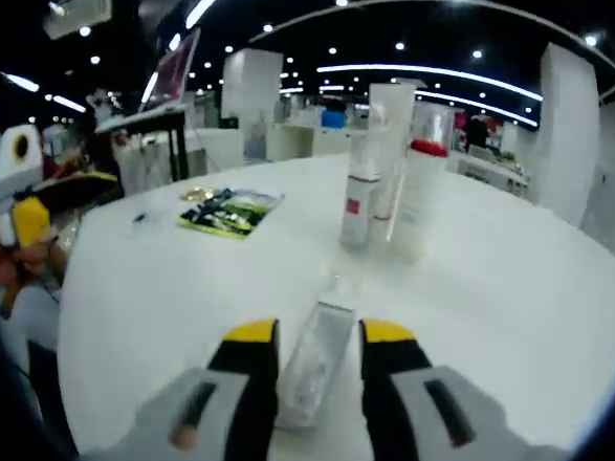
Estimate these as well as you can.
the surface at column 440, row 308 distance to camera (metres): 0.166
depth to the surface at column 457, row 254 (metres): 0.245
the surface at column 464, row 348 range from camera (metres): 0.125
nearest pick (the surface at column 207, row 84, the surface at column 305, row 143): surface at column 305, row 143
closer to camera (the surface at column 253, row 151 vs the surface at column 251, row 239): surface at column 251, row 239
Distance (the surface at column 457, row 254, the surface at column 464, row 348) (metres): 0.156
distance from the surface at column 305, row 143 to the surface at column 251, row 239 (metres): 3.557
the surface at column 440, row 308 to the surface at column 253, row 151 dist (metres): 4.381
